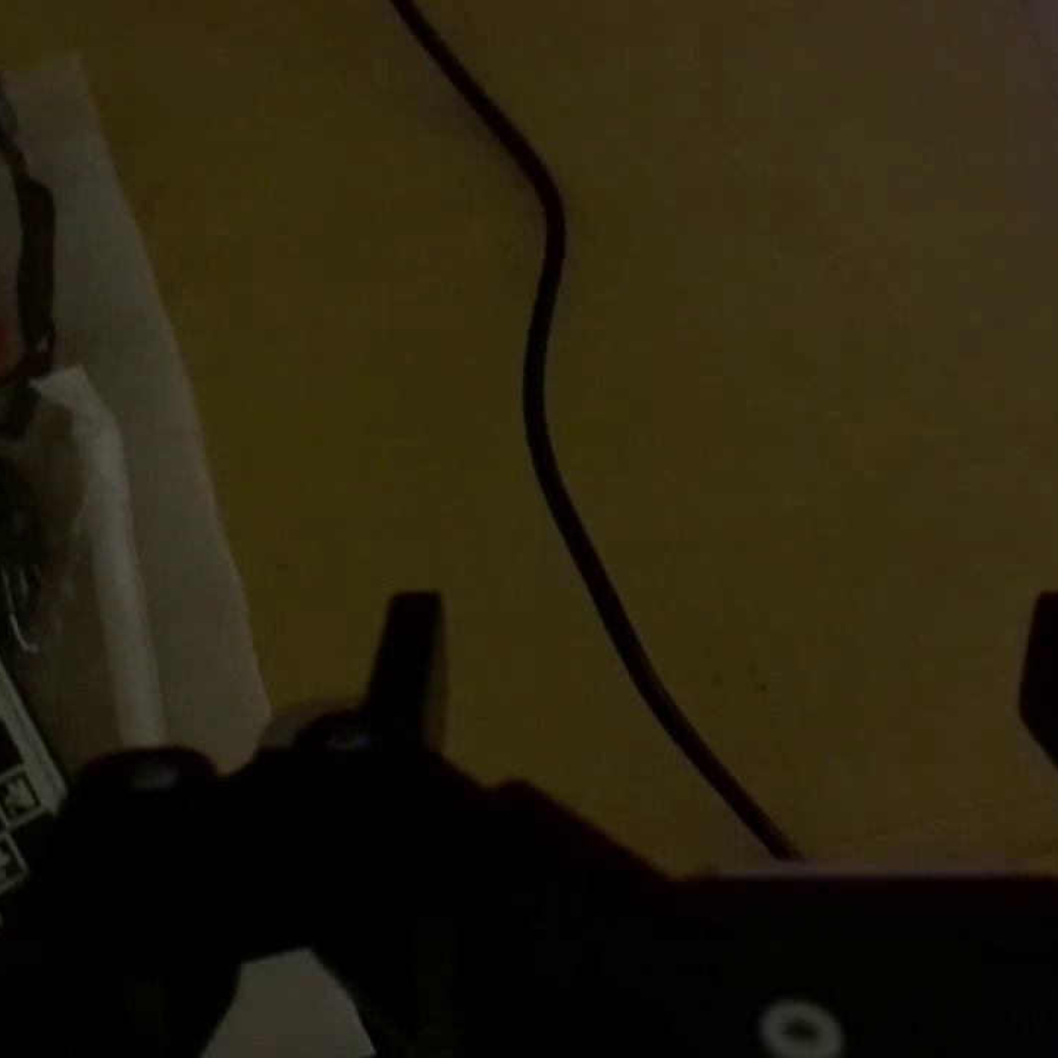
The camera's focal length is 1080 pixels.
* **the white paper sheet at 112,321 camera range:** 45.4 cm.
